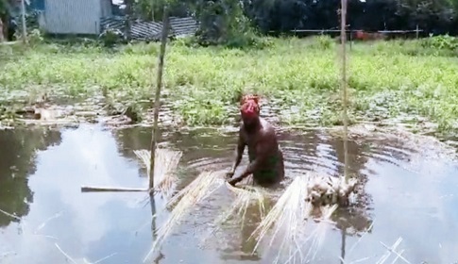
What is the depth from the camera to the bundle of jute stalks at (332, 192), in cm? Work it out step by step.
Edges: (308, 185), (356, 185)
Actual span across the line of sight ≈ 37.3 cm
Span in pixels = 356 - 308 = 48 px
Focal length ≈ 680 px
Distance from the camera = focal length · actual span / span in pixels = 680 · 37.3 / 48 = 528.4 cm
